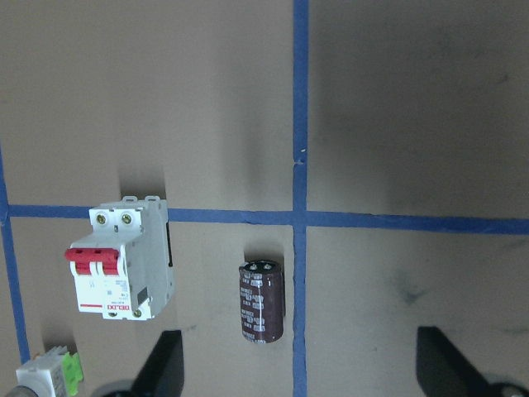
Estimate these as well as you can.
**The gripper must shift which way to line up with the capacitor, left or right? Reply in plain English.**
To reach the capacitor, the hand has to go left.

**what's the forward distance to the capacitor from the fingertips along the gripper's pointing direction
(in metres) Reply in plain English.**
Ignoring sideways offset, the capacitor is ahead of the fingertips along the gripper's pointing direction by 0.098m.

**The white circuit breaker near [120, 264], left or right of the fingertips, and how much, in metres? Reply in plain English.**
Seen from the wrist camera, the white circuit breaker near [120, 264] is offset from the fingertips by 0.099m left.

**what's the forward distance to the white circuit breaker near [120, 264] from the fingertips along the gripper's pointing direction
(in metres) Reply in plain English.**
The approach depth from the fingertips to the white circuit breaker near [120, 264] is about 0.067m.

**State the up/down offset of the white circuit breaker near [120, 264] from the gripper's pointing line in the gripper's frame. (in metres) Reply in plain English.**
Seen from the wrist camera, the white circuit breaker near [120, 264] sits off the gripper axis vertically, at 0.013m up.

